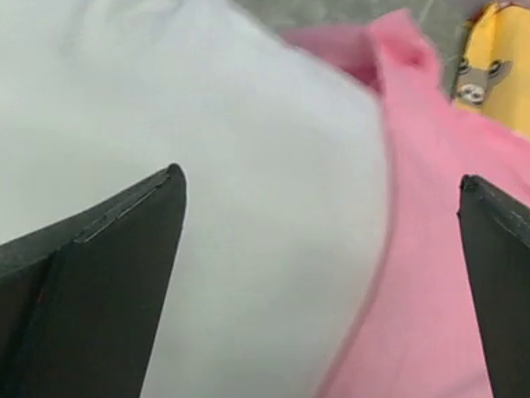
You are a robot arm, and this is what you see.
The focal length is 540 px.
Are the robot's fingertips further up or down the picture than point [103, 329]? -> up
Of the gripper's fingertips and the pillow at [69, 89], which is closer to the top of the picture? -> the pillow at [69, 89]
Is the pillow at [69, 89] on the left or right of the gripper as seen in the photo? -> left
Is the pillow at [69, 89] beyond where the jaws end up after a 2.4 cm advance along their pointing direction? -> yes
